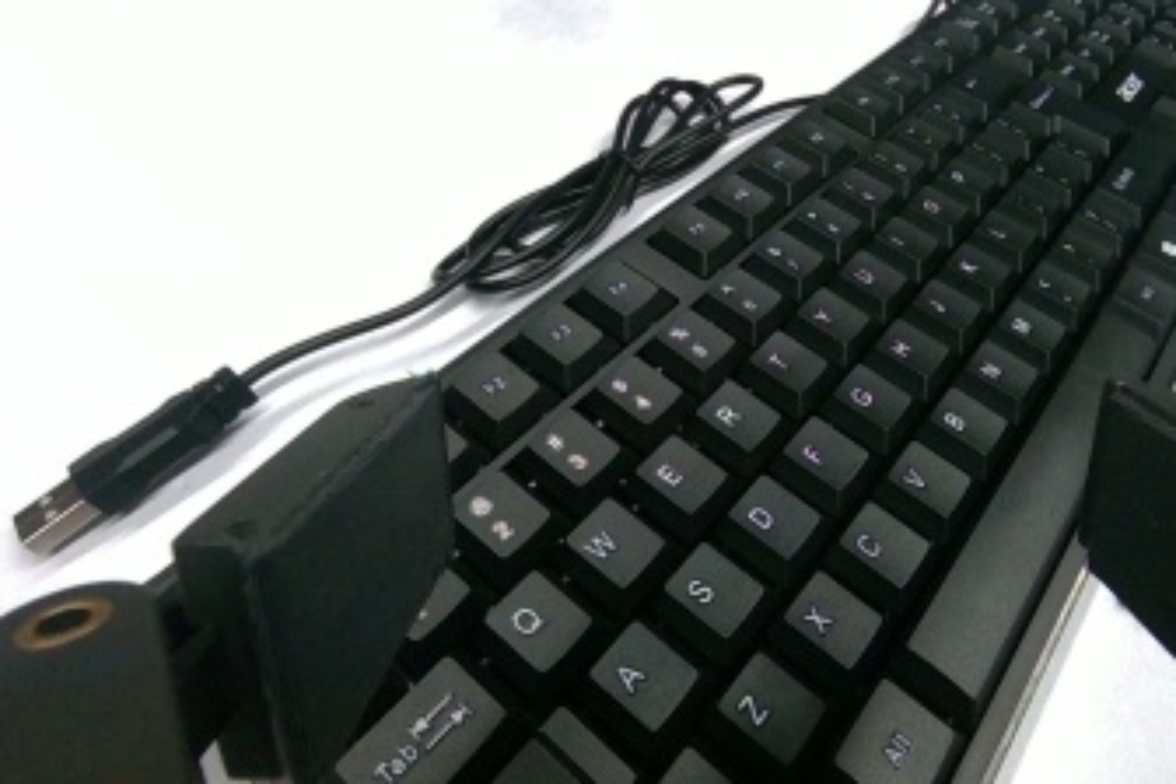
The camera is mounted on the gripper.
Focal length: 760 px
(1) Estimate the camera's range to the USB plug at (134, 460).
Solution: Around 15.0cm.
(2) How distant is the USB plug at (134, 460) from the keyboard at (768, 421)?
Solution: I'd say 12.7cm.
